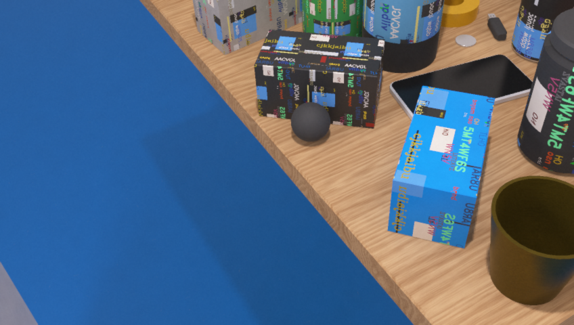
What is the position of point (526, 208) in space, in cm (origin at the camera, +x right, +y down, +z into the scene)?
(19.3, 3.7, 51.5)

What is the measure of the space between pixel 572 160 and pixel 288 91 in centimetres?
27.7

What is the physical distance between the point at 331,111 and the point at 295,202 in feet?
3.886

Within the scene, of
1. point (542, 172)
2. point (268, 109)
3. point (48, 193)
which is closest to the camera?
point (542, 172)

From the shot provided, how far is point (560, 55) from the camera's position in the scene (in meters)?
0.535

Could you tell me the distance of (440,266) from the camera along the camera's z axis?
1.759 feet

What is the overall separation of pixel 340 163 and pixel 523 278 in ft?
0.699

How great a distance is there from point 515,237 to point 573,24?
0.614ft

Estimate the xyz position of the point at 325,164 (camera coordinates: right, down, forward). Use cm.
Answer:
(3.8, 0.2, 62.8)

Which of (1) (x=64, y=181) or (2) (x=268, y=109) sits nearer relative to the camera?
(2) (x=268, y=109)

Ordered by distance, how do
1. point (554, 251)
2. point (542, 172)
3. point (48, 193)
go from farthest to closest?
point (48, 193)
point (542, 172)
point (554, 251)

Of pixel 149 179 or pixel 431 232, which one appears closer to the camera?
pixel 431 232

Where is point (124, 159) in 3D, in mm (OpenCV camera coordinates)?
(-504, -9, 1988)

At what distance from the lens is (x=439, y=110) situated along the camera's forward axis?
1.893 feet

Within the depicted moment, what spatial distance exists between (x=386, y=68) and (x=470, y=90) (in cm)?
9.8

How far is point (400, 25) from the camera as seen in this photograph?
68.2 cm

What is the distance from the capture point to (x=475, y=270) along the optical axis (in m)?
0.532

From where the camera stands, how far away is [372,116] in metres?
0.649

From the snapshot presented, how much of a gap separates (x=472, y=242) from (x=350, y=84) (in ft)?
0.626

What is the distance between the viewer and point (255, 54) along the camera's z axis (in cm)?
76.5

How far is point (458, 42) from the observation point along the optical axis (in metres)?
0.760

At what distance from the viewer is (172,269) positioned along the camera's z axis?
1681 millimetres
